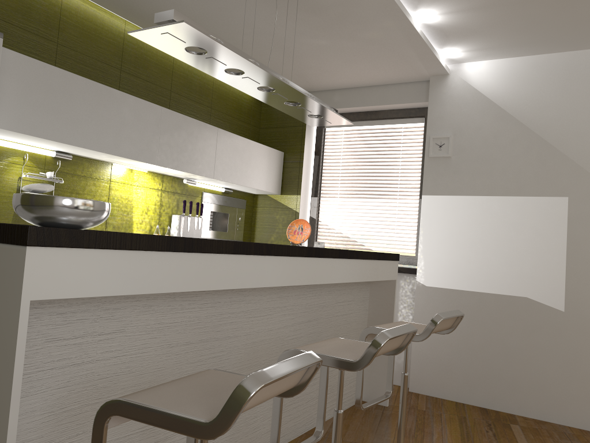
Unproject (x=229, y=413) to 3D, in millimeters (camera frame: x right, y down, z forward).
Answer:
(-138, 406, 1081)

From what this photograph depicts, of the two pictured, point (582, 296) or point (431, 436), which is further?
point (582, 296)

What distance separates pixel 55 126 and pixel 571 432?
154 inches

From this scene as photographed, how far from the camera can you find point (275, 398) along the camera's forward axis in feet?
6.52

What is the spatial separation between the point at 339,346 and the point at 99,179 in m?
2.39

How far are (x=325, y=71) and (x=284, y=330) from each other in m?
2.52

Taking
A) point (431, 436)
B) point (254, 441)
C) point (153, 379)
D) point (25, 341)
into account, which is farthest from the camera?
point (431, 436)

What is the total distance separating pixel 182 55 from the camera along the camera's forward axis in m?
2.40

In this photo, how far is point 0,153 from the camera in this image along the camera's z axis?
3056mm

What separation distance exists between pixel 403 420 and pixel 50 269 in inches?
82.1

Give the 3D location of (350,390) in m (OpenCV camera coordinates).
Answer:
(0.40, 1.22, 3.70)

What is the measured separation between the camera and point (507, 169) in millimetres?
4002

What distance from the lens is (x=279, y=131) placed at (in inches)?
206

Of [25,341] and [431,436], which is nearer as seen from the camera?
[25,341]

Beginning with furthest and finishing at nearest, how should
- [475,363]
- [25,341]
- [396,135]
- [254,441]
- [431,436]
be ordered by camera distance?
[396,135]
[475,363]
[431,436]
[254,441]
[25,341]

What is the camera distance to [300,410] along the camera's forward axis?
3.06m

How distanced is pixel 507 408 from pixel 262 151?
299 centimetres

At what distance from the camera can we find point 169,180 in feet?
14.0

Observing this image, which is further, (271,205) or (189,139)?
(271,205)

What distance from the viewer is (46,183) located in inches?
131

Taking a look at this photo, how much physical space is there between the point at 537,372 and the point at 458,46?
99.3 inches

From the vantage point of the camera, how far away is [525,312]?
3858 mm

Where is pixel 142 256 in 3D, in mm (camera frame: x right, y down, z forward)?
(-497, 116, 1668)
